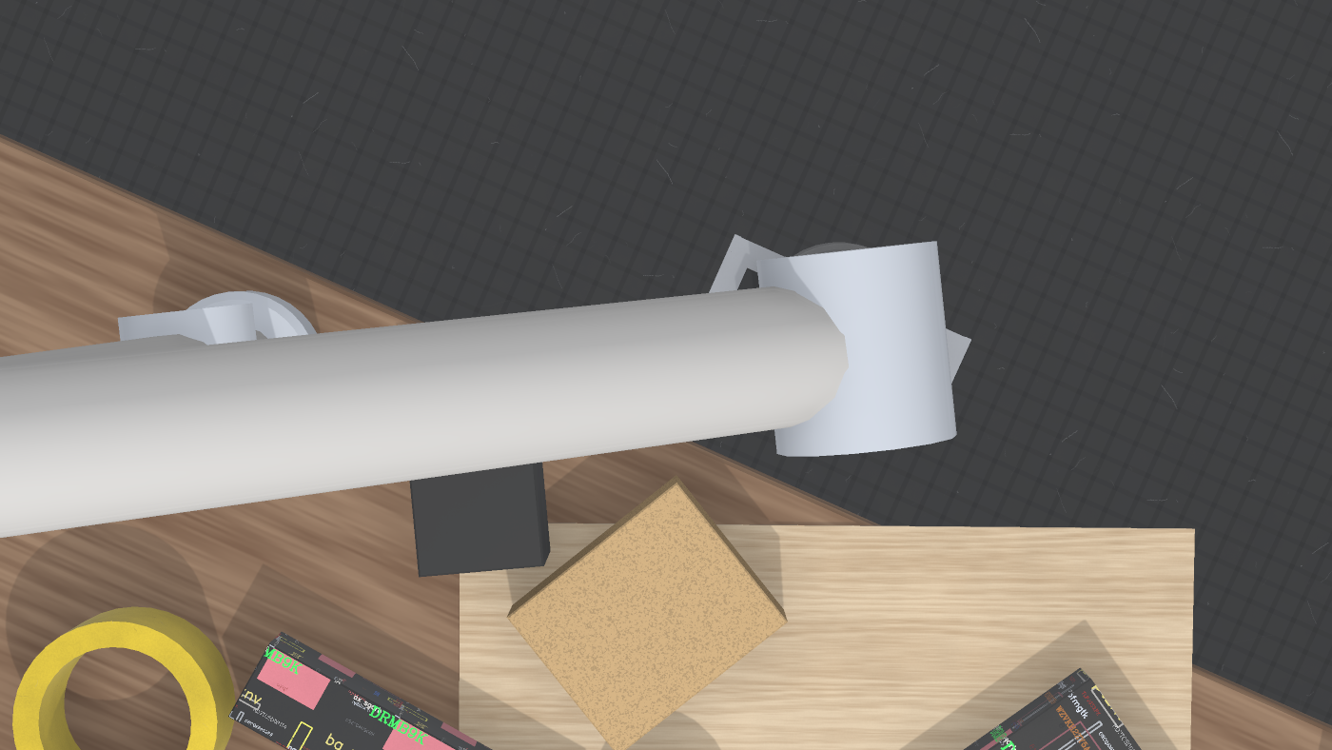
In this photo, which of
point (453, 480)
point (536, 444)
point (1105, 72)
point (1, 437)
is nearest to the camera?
point (1, 437)

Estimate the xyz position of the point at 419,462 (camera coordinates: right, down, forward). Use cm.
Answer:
(-7.3, 2.6, 68.3)

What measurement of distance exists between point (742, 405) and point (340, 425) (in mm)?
139

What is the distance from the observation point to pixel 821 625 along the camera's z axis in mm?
1184

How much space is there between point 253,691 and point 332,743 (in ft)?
0.155

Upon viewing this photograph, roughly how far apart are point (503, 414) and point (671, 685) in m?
0.479

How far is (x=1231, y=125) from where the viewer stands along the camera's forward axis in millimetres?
2029

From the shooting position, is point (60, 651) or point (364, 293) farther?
point (364, 293)

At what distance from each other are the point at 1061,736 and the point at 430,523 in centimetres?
33.5

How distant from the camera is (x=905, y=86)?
2028mm

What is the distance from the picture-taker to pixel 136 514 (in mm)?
648

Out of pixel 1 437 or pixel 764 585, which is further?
pixel 764 585

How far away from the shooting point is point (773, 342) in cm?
73.7

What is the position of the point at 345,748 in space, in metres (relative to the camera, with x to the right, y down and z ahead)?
(-0.160, 0.187, 1.150)

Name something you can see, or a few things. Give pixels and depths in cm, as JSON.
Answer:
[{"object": "cube", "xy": [480, 521], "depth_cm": 112.0}]

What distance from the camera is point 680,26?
2.026 metres

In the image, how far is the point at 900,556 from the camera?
3.880 ft

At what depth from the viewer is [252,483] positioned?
65.7 centimetres
